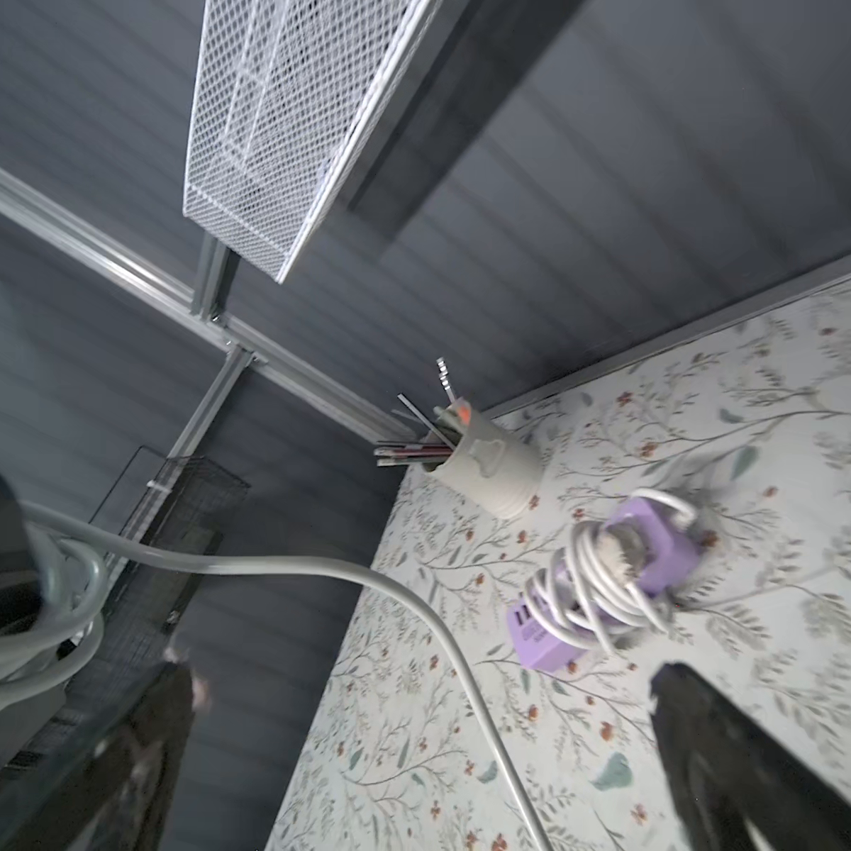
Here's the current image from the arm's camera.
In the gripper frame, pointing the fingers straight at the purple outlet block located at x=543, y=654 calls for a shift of 9.0 centimetres right and 23.4 centimetres down.
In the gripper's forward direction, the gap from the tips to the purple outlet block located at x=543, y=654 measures 19.6 centimetres.
